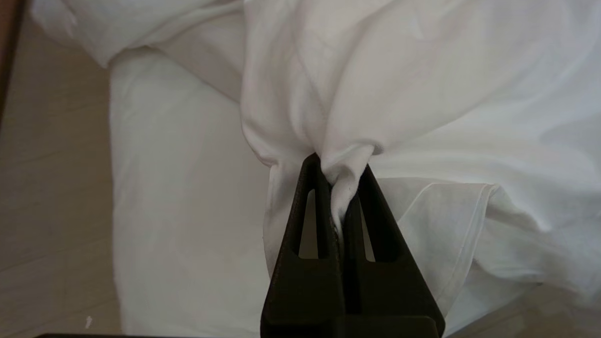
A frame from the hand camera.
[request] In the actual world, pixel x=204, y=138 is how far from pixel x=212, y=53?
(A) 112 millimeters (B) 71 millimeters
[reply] (A) 112 millimeters
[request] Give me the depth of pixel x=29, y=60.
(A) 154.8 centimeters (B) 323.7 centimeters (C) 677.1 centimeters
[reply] (A) 154.8 centimeters
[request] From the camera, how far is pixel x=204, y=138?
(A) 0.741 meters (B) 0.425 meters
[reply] (B) 0.425 meters
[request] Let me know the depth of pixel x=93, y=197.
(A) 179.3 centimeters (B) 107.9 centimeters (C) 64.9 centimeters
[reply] (B) 107.9 centimeters
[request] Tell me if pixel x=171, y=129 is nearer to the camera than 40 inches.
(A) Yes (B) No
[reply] (A) Yes
